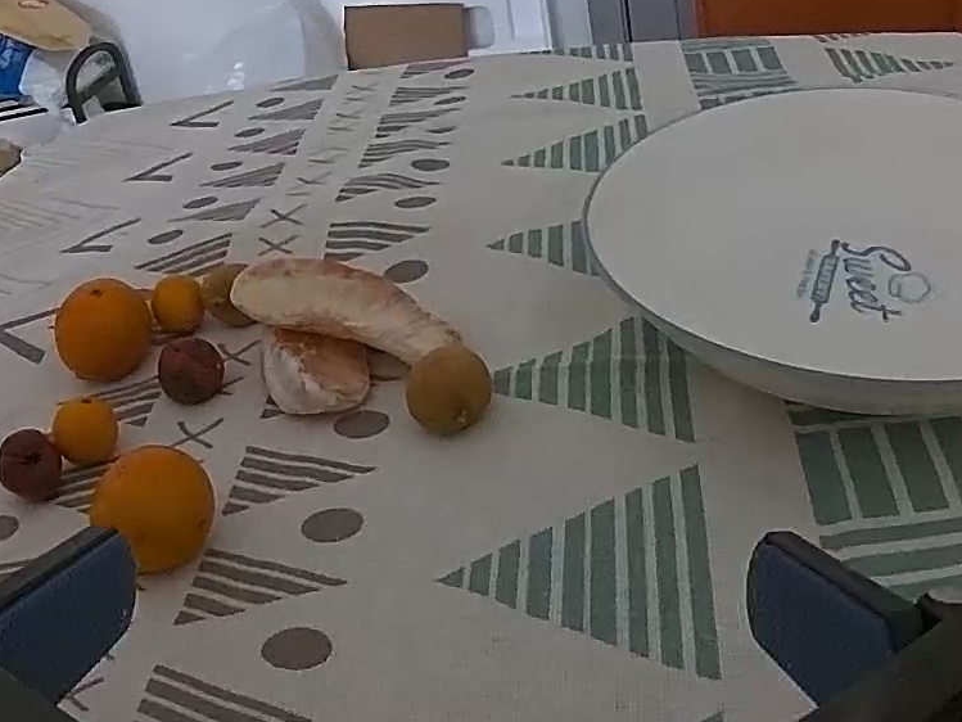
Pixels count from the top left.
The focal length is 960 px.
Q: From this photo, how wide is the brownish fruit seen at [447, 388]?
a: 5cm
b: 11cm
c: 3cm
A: c: 3cm
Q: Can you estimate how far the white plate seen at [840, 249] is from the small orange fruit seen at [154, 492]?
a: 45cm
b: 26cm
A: b: 26cm
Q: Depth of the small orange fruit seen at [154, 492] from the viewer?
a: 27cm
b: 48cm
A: a: 27cm
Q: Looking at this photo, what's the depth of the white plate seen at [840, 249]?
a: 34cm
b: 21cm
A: a: 34cm
